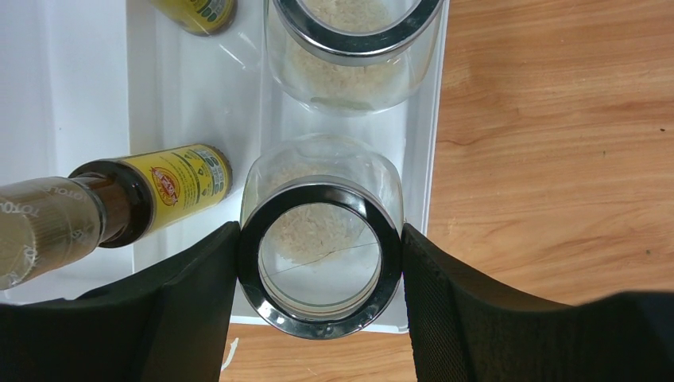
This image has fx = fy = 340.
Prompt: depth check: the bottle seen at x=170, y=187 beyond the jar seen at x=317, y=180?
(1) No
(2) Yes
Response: 2

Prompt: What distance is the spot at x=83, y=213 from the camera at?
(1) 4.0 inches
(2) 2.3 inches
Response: 1

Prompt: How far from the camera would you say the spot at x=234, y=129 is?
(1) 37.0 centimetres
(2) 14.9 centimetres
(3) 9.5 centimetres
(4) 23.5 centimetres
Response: 4

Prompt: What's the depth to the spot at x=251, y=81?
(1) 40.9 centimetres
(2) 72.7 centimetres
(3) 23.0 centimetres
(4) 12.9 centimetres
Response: 3

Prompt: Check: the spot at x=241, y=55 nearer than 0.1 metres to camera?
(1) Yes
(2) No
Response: 2

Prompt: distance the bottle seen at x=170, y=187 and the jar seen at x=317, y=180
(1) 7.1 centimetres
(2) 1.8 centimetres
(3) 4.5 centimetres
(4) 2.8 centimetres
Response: 1

